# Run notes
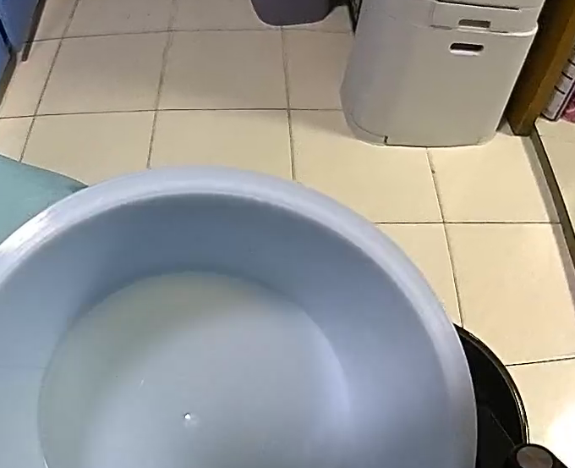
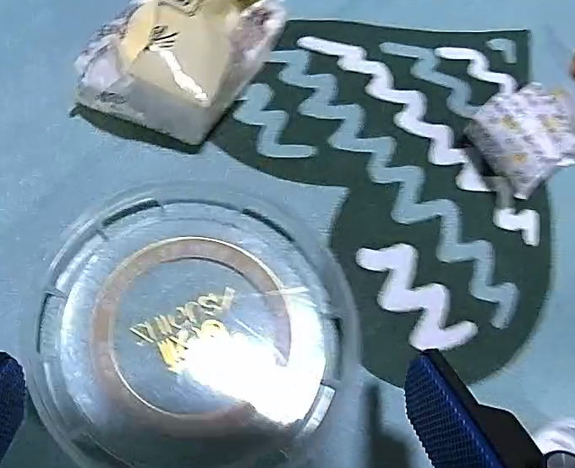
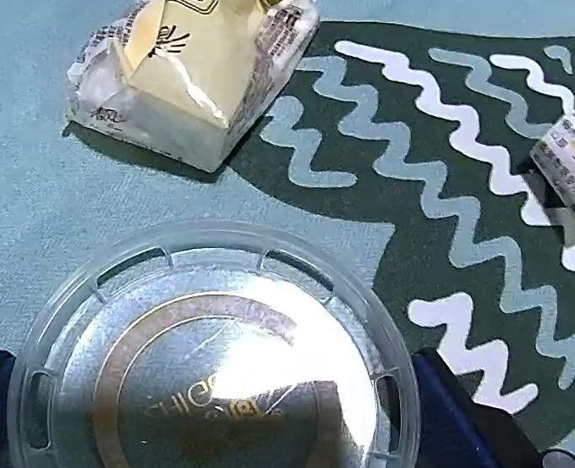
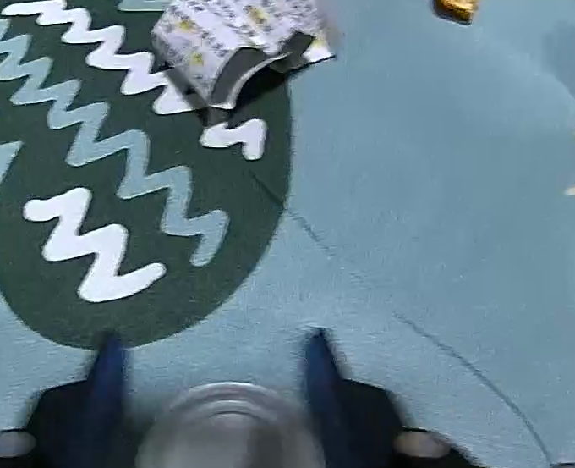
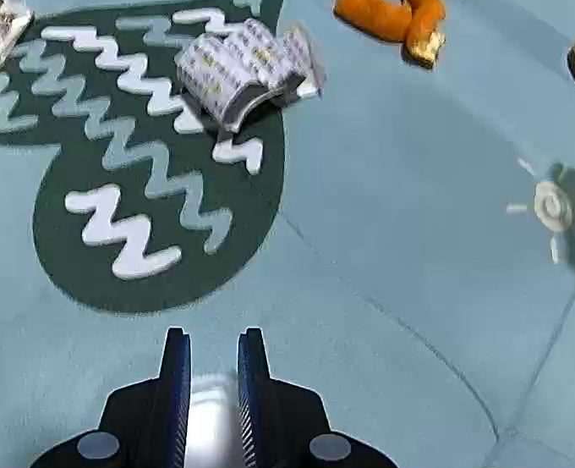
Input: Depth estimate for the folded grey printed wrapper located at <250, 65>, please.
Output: Around 18.3 centimetres.
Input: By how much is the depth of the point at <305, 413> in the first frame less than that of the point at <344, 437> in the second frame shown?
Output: 3.0 centimetres.
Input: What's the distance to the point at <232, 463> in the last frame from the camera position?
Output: Around 13.5 centimetres.
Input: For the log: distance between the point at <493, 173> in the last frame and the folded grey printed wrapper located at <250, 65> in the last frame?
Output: Around 10.9 centimetres.
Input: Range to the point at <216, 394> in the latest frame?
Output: Around 14.6 centimetres.
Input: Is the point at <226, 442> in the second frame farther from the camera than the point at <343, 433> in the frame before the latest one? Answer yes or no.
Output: Yes.
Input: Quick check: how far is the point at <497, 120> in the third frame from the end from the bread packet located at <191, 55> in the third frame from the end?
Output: Around 10.0 centimetres.
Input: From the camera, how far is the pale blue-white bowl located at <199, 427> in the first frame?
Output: Around 10.5 centimetres.
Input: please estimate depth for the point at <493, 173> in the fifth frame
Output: Around 20.8 centimetres.
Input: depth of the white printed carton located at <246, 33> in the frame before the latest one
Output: Around 14.1 centimetres.
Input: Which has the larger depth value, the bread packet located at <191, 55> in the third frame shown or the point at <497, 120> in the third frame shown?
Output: The point at <497, 120> in the third frame shown.
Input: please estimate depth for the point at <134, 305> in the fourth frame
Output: Around 12.8 centimetres.
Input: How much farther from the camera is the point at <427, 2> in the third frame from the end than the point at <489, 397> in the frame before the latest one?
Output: 4.5 centimetres.
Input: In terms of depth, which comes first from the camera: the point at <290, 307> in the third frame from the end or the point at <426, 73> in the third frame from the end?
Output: The point at <290, 307> in the third frame from the end.
